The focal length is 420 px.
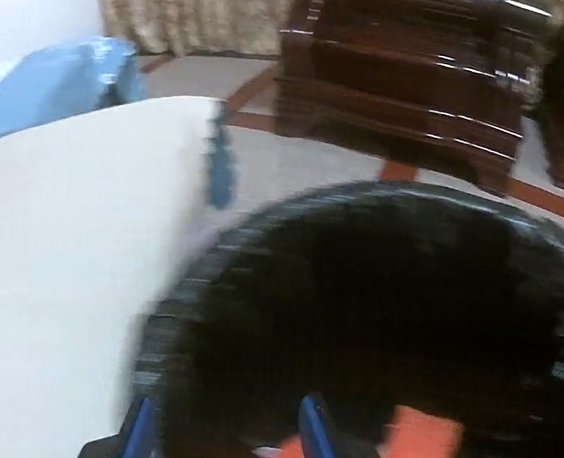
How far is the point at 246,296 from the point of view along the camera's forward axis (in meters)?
0.29

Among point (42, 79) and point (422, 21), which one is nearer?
point (42, 79)

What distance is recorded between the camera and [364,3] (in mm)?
1531

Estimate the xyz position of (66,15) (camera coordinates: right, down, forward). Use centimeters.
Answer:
(-121.3, -134.5, 204.5)

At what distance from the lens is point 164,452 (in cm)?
18.2

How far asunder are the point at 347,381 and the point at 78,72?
2.733ft

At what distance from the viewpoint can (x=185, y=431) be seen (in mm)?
211

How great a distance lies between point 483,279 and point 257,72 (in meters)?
1.89

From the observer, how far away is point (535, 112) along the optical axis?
5.399ft

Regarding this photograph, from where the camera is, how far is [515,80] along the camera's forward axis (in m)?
1.00

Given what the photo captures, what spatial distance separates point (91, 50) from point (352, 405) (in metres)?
0.99

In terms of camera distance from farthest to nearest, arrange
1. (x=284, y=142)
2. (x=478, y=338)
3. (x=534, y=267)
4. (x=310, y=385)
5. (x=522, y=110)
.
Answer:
1. (x=284, y=142)
2. (x=522, y=110)
3. (x=310, y=385)
4. (x=478, y=338)
5. (x=534, y=267)

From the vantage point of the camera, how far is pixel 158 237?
13.53 inches

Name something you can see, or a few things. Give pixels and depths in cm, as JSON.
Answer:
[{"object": "bin", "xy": [397, 274], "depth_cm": 33.9}]

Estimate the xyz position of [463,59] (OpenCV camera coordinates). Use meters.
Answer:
(0.559, -0.529, 1.125)

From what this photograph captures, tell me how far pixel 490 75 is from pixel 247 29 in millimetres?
1492

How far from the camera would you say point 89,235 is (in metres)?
0.35

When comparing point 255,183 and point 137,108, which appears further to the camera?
point 255,183
